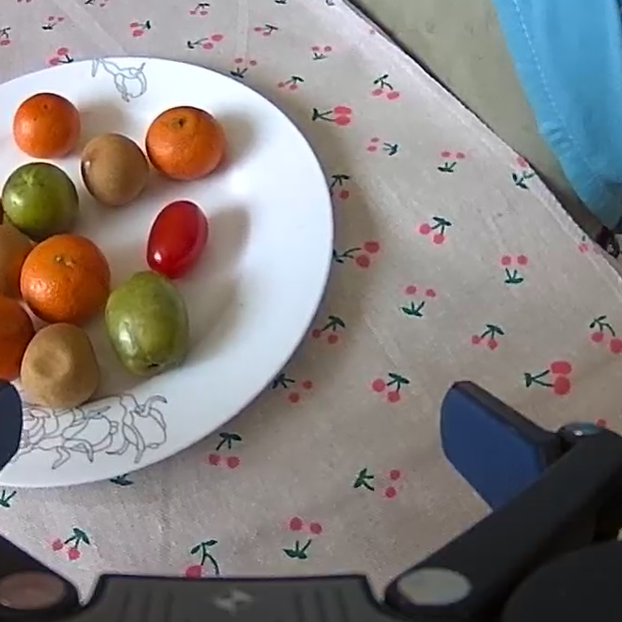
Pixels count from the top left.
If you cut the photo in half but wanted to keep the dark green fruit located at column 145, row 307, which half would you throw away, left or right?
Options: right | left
right
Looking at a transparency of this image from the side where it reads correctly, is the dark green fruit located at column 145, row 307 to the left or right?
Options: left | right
left
